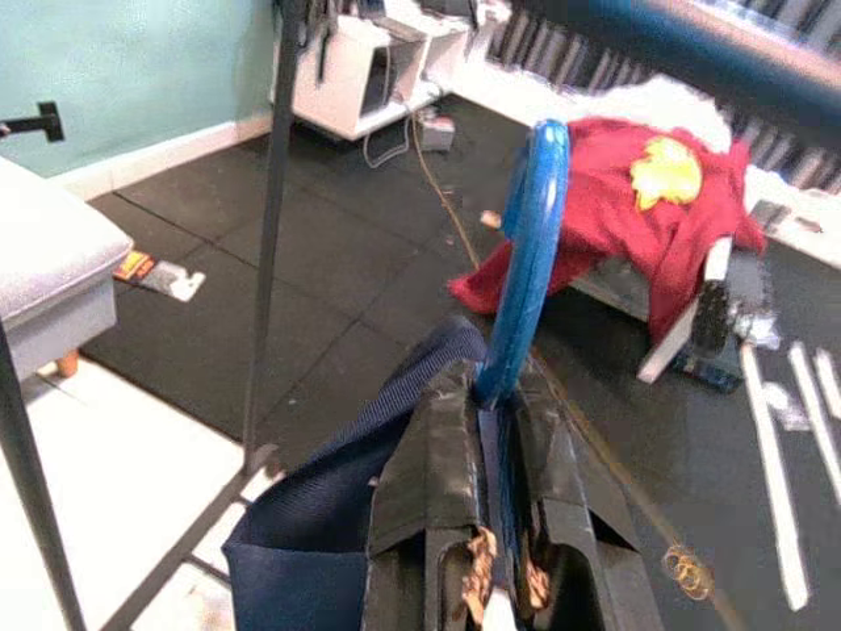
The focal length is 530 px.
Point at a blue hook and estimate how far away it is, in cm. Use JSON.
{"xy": [535, 203], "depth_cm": 7.2}
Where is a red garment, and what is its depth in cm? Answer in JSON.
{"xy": [666, 239], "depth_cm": 121.3}
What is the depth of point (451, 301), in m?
1.513
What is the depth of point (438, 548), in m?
0.061
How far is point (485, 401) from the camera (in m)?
0.086
